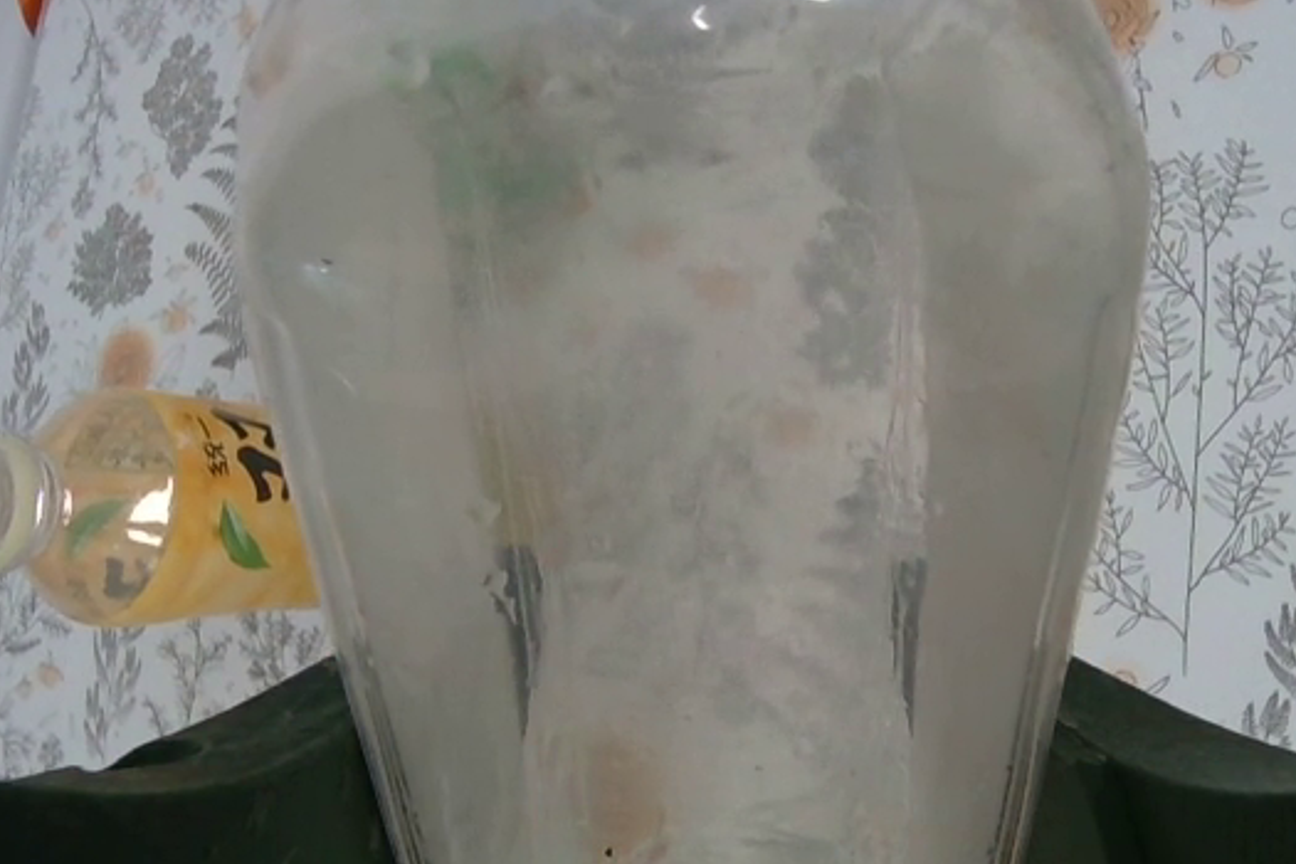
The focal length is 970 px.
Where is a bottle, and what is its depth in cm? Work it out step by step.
Location: (141, 512)
Edges: (101, 393), (125, 622)
Apparent span = √((125 - 101)² + (622 - 393)²) = 230 px
Physical span ≈ 5.8 cm
Depth = focal length × physical span / apparent span = 970 × 5.8 / 230 = 24.5 cm
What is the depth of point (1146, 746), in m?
0.08
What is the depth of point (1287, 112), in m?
0.30
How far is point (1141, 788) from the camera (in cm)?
6.6
